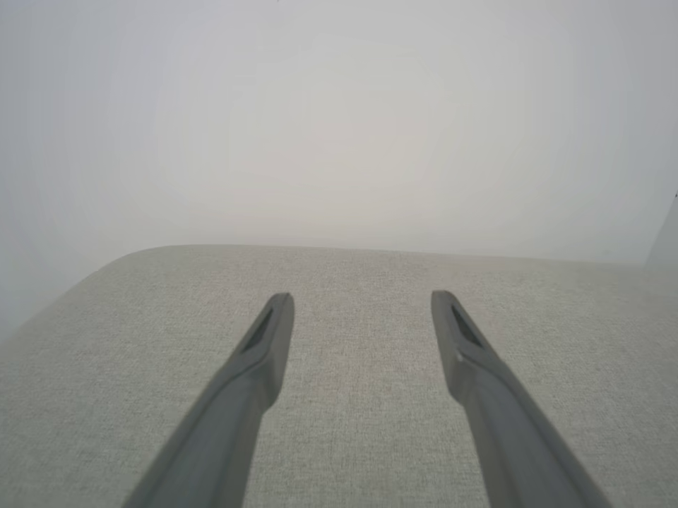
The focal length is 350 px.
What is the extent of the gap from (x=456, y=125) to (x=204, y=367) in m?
0.53

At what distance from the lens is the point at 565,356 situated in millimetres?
298

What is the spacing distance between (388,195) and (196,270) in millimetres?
352

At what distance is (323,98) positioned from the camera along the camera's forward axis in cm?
56.3

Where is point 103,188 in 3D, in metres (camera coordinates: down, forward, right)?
(-0.121, 0.654, -0.431)

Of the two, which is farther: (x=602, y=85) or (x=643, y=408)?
(x=602, y=85)

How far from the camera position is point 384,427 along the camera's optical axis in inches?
9.70

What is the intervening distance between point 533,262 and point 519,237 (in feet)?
0.70

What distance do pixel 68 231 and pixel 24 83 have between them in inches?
10.47

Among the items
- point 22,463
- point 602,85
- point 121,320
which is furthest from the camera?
point 602,85

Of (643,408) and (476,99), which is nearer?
(643,408)

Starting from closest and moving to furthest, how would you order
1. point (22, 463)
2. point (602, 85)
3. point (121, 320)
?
point (22, 463) → point (121, 320) → point (602, 85)

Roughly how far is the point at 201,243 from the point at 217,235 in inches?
1.41

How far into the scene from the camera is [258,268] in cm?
46.5

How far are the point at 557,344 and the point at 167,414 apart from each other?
337mm

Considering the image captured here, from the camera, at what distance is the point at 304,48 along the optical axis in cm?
52.8

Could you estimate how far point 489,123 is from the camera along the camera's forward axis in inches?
22.57

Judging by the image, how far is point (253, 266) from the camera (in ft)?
1.55

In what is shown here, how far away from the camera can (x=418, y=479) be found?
21.7 centimetres

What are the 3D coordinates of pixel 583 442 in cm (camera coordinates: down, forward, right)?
(13.5, 22.9, 17.2)

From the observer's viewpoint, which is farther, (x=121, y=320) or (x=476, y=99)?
(x=476, y=99)

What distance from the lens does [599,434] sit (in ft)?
0.77

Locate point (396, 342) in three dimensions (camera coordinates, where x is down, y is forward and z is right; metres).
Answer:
(0.082, 0.320, 0.054)
